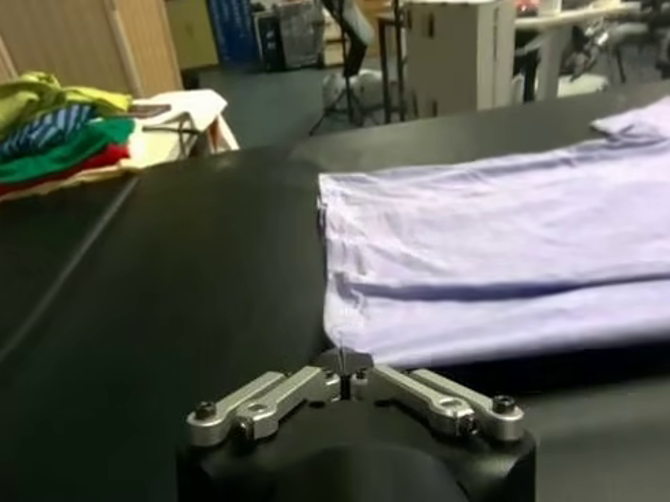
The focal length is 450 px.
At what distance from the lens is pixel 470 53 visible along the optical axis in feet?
4.38

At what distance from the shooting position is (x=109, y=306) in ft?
1.15

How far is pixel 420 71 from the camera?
1.75 meters

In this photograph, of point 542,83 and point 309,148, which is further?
point 542,83

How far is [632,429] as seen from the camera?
0.703 feet

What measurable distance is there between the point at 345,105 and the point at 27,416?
379.7 cm

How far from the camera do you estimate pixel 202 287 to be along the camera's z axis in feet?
1.18

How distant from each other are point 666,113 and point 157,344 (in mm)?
590

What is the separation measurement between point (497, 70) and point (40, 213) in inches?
48.82

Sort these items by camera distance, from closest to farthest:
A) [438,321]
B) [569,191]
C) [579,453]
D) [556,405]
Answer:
[579,453], [556,405], [438,321], [569,191]

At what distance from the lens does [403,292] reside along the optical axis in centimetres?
29.8

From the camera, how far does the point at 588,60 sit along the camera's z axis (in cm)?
206.5

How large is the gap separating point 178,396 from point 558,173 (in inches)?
14.98

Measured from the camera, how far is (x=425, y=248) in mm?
342

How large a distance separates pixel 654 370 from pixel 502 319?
7.9 cm

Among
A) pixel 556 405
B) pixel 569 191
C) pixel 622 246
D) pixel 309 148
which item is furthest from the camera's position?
pixel 309 148

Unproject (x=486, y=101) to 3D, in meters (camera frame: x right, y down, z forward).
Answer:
(0.455, -0.449, 1.360)

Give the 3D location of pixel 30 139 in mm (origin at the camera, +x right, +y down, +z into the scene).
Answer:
(-418, -152, 600)

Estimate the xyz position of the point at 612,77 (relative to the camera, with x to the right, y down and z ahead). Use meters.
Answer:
(2.121, -1.330, 3.468)

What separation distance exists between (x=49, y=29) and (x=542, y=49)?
1.89 meters

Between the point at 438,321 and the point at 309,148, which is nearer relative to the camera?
the point at 438,321

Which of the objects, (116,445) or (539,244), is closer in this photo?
(116,445)

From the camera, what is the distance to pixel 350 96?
11.389 feet
